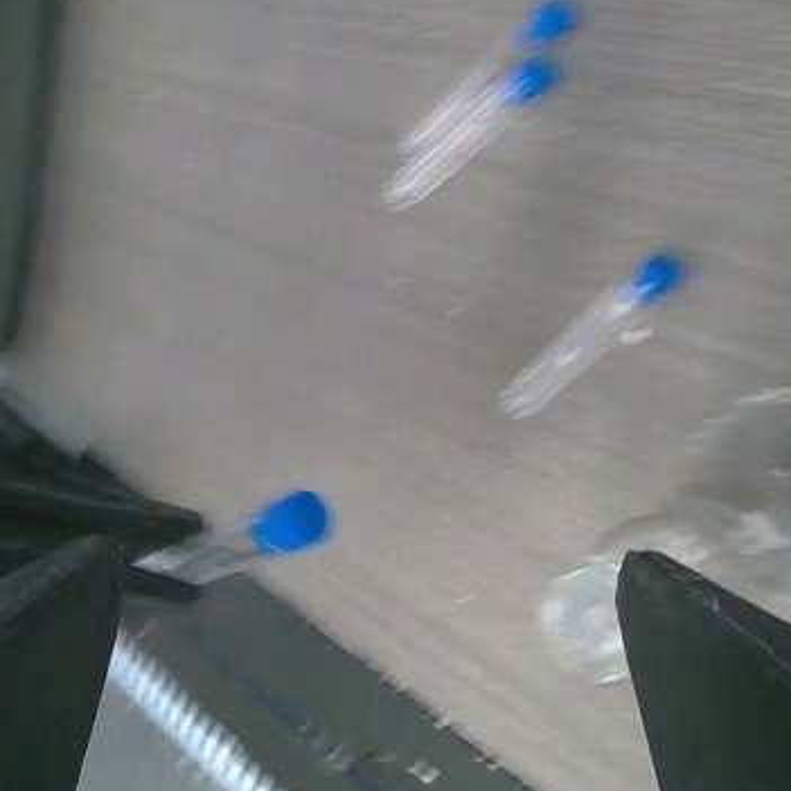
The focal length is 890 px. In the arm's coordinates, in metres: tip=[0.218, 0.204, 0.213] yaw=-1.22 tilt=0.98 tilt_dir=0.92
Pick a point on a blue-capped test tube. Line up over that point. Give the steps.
Blue-capped test tube: pixel (496, 107)
Where the gripper would land: (737, 465)
Gap right in the image ≈ -0.098 m
Gap up in the image ≈ 0.137 m
Image right, in the arm's axes = (cos(yaw), sin(yaw)) = (cos(-1.22), sin(-1.22)) = (0.344, -0.939)
Image up, in the arm's axes = (-sin(yaw), cos(yaw)) = (0.939, 0.344)
Move = gap right × image right + gap up × image up = -0.098 × (0.344, -0.939) + 0.137 × (0.939, 0.344) = (0.095, 0.139) m
New position = tip + move = (0.218, 0.204) + (0.095, 0.139) = (0.313, 0.343) m
Distance to move = √(0.095² + 0.139²) = 0.168 m
Lined up before the move (within 0.02 m)? 0.168 ≥ 0.02, so no
